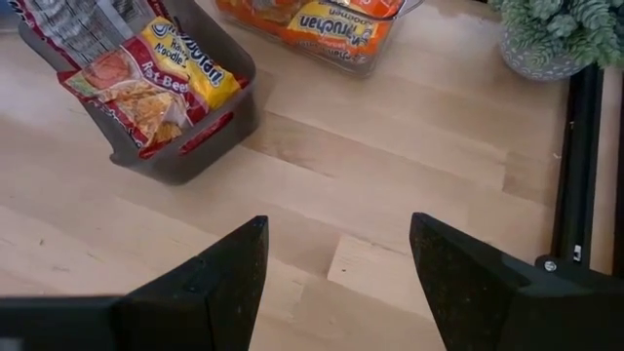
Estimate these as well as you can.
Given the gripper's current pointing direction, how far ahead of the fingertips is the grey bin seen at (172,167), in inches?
6.7 inches
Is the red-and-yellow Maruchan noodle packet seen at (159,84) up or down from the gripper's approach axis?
up
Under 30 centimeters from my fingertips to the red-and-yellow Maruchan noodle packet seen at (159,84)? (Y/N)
Y
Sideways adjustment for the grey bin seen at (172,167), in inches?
5.4 inches to the left
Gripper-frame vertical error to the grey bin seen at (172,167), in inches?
1.5 inches down
